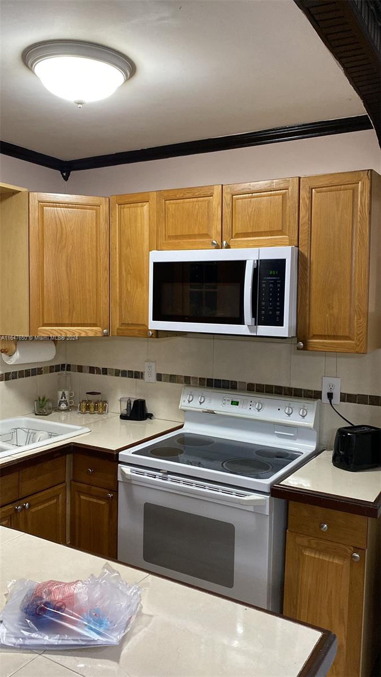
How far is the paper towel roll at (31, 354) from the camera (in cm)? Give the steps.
Edge pixels: (0, 352), (55, 348)
Actual span ≈ 32.2 cm
Span in pixels = sqrt((55 - 0)^2 + (352 - 348)^2) = 55 px
Focal length ≈ 540 px
Depth = focal length * actual span / span in pixels = 540 * 32.2 / 55 = 316.1 cm
